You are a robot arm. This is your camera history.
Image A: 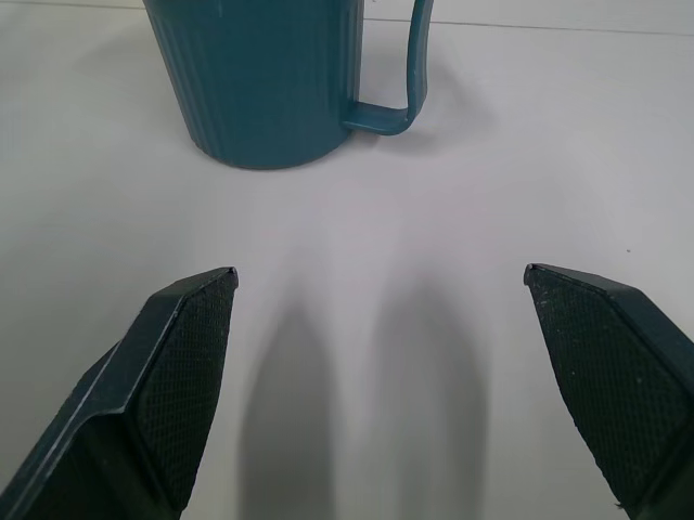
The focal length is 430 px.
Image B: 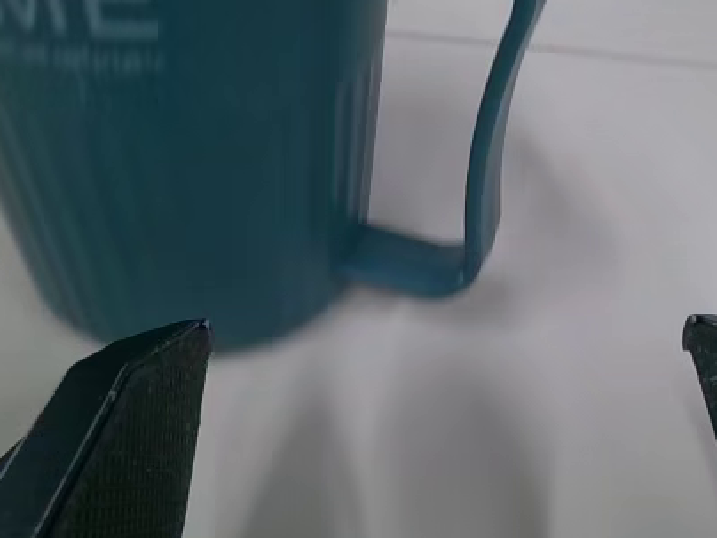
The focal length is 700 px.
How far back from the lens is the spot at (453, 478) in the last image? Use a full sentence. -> The spot at (453, 478) in the last image lies at roughly 12.3 centimetres from the camera.
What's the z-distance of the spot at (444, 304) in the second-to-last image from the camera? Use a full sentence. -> The camera is separated from the spot at (444, 304) in the second-to-last image by 13.1 centimetres.
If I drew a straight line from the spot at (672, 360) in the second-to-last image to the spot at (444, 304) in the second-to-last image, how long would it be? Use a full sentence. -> A string stretched from the spot at (672, 360) in the second-to-last image to the spot at (444, 304) in the second-to-last image would measure 7.3 centimetres.
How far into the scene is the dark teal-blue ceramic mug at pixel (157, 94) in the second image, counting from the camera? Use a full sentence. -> The dark teal-blue ceramic mug at pixel (157, 94) in the second image lies at roughly 9.9 centimetres from the camera.
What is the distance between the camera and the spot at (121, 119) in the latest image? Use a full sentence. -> From where the picture was taken, the spot at (121, 119) in the latest image is about 10.1 centimetres away.
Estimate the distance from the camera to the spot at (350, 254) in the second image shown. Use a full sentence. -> The distance between the lens and the spot at (350, 254) in the second image shown is 14.6 centimetres.
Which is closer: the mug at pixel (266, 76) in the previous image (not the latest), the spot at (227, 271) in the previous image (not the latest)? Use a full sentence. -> Between the mug at pixel (266, 76) in the previous image (not the latest) and the spot at (227, 271) in the previous image (not the latest), the one more in the foreground is the spot at (227, 271) in the previous image (not the latest).
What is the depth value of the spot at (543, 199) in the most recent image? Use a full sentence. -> The depth of the spot at (543, 199) in the most recent image is 17.9 centimetres.
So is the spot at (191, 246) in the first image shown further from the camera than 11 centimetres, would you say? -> yep
